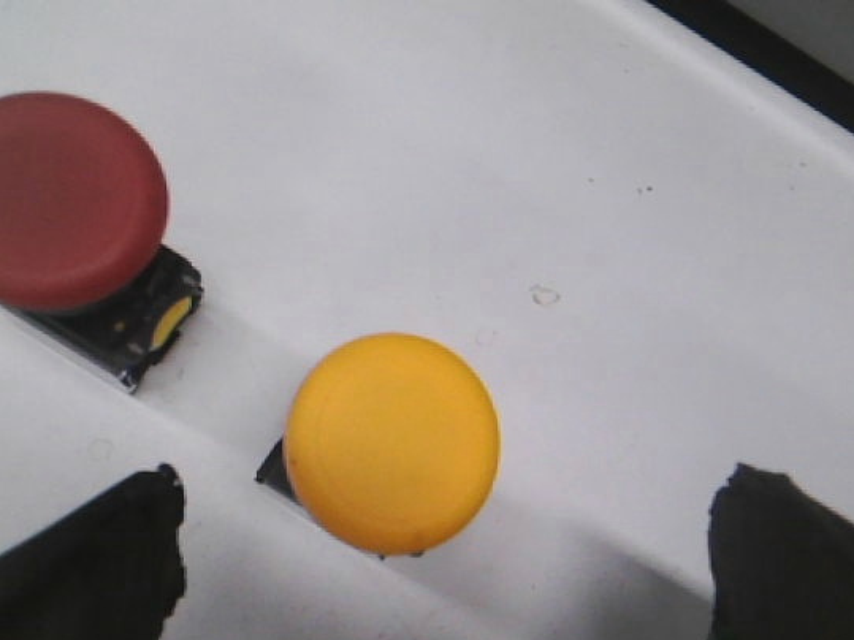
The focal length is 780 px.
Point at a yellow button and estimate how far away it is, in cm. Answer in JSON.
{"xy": [393, 436], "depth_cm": 13.7}
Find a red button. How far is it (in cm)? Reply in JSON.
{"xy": [59, 201], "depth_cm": 13.2}
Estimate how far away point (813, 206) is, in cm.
26.9
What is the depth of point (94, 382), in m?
0.196
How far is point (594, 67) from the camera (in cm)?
26.0
